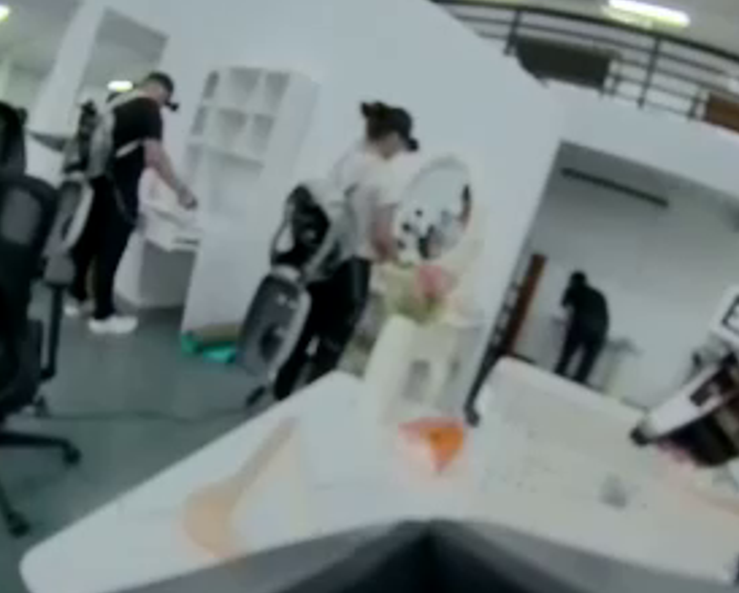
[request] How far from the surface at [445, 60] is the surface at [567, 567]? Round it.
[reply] approximately 269 centimeters
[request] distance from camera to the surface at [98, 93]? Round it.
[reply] approximately 370 centimeters
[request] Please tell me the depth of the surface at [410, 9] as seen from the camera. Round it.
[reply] approximately 236 centimeters
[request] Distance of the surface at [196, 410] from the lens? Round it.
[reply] approximately 191 centimeters
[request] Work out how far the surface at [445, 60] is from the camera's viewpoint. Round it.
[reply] approximately 227 centimeters
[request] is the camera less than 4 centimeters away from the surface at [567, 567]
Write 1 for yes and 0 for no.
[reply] 0
